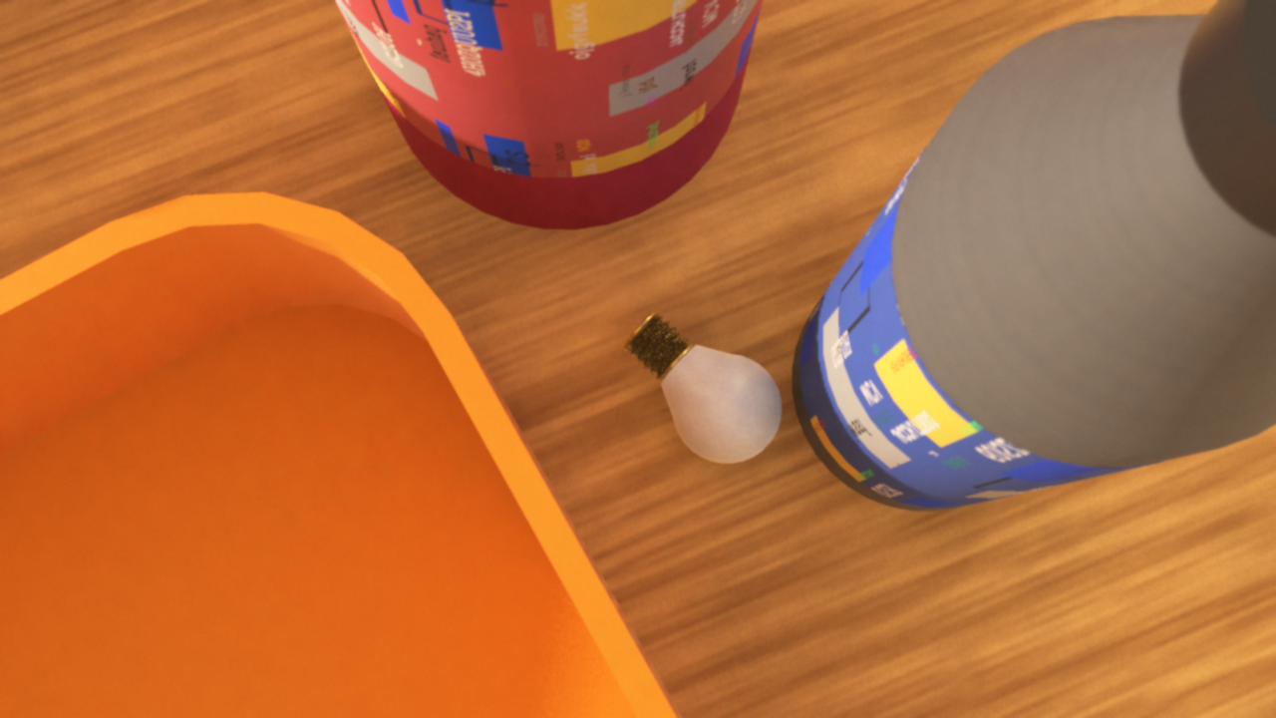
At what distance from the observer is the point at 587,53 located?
0.205m

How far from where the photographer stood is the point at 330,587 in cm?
28.6

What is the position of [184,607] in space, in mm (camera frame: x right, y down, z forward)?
(-101, 56, 285)

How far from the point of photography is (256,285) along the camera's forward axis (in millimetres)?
274

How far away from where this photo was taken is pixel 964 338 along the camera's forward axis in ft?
0.542

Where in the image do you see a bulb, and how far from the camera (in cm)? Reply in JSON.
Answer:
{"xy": [710, 393], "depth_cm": 27.4}

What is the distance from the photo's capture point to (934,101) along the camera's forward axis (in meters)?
0.311

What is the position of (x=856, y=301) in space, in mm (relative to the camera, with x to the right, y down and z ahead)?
(37, -10, 215)

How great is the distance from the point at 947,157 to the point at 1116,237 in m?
0.032

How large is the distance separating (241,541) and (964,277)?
18.9 centimetres

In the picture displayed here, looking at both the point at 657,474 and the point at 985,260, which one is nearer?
the point at 985,260

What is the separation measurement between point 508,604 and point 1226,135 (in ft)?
0.664

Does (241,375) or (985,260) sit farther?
(241,375)

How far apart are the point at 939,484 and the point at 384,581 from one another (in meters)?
0.126

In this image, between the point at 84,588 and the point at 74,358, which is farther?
the point at 84,588

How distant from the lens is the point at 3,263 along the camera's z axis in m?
0.301

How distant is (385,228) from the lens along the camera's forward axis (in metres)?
0.304

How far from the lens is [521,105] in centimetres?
22.5
